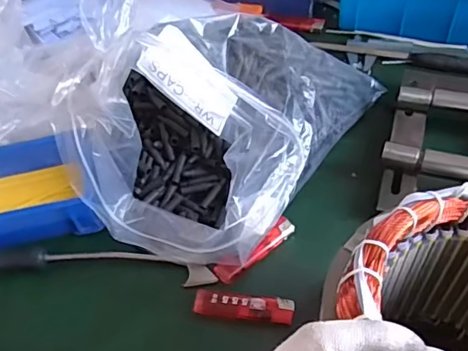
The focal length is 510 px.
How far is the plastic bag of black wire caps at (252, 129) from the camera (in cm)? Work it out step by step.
Edge pixels: (290, 31), (115, 239)
True size: about 26.1 cm
Size in pixels = sqrt((290 - 115)^2 + (239 - 31)^2) = 272 px
Depth = focal length * true size / size in pixels = 510 * 26.1 / 272 = 48.9 cm
